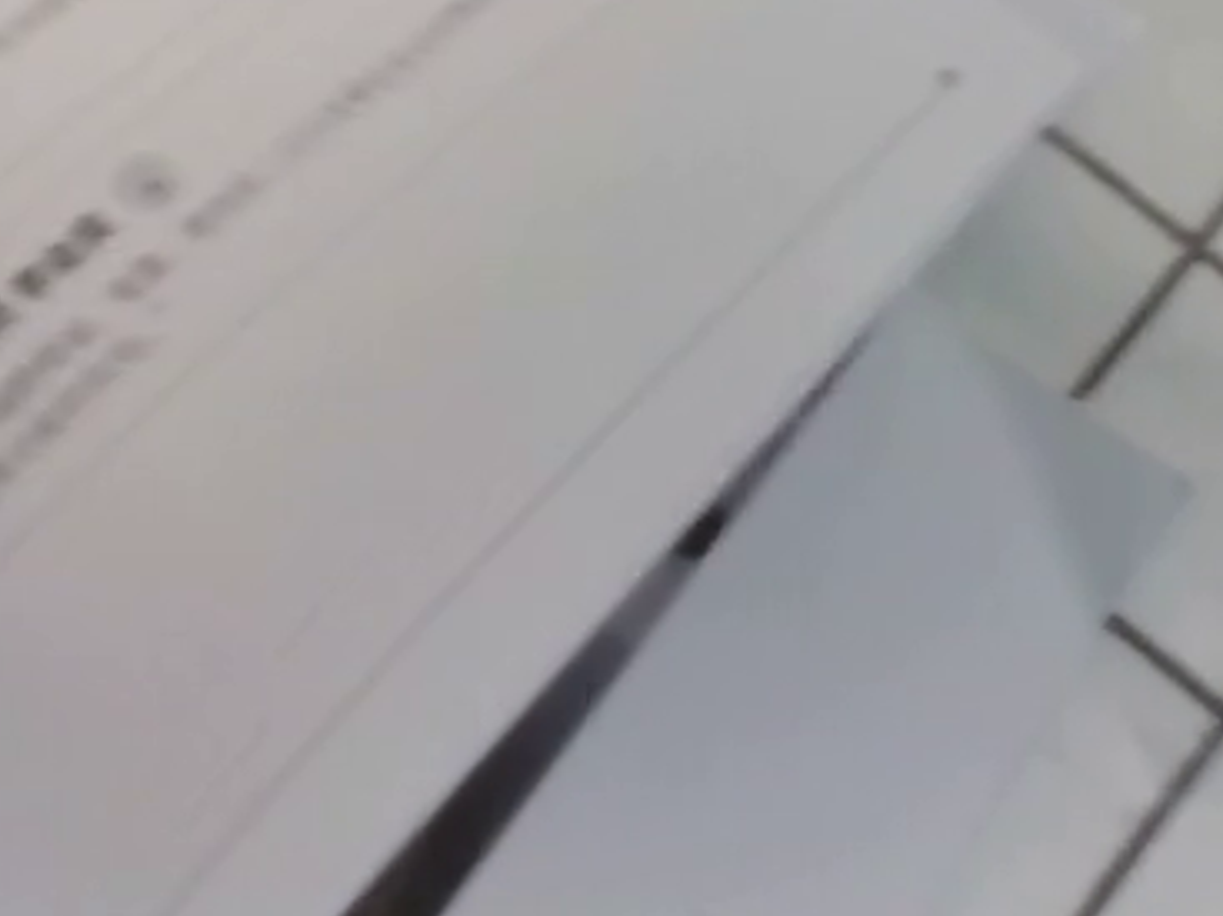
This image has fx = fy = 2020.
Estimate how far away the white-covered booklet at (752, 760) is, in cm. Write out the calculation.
Physical size ≈ 4.9 cm
Edges: (627, 668), (930, 891)
Size in the image = √((930 - 627)² + (891 - 668)²) = 376 px
Depth = focal length × physical size / size in the image = 2020 × 4.9 / 376 = 26.3 cm
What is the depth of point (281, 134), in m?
0.259
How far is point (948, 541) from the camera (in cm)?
28.0
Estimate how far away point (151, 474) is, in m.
0.245
